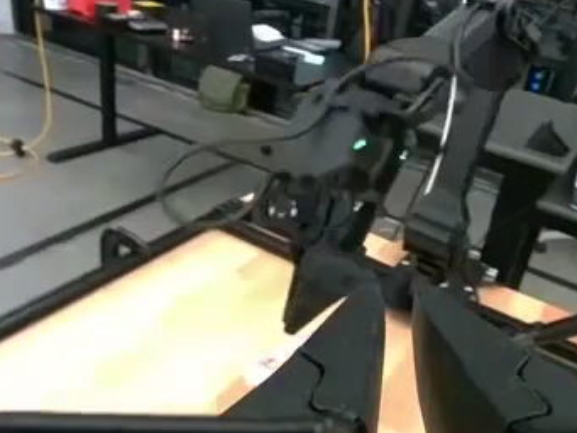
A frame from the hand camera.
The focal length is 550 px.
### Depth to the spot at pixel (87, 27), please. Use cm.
It's roughly 266.4 cm from the lens.

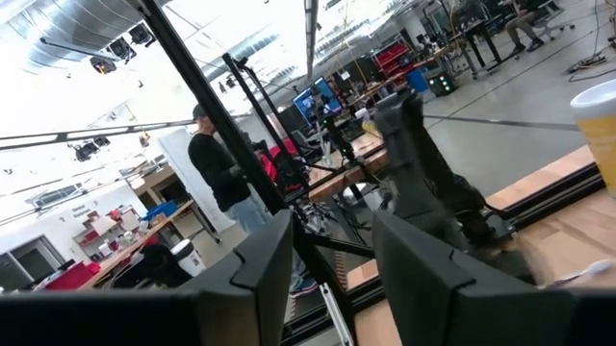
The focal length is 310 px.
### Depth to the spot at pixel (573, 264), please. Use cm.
It's roughly 53.2 cm from the lens.

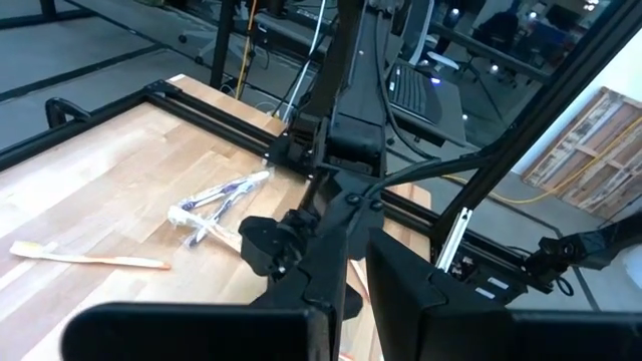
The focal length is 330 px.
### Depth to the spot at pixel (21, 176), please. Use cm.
It's roughly 49.7 cm from the lens.

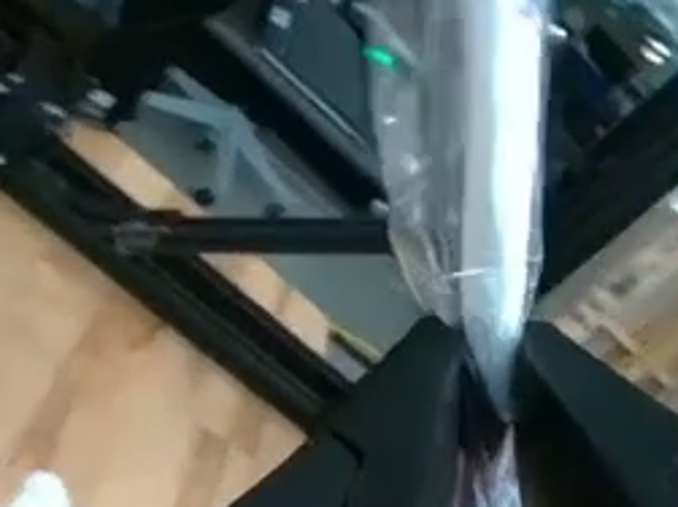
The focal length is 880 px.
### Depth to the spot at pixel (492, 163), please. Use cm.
It's roughly 10.1 cm from the lens.

